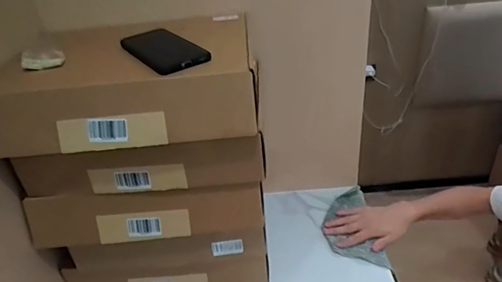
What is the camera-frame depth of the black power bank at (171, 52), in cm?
58.7
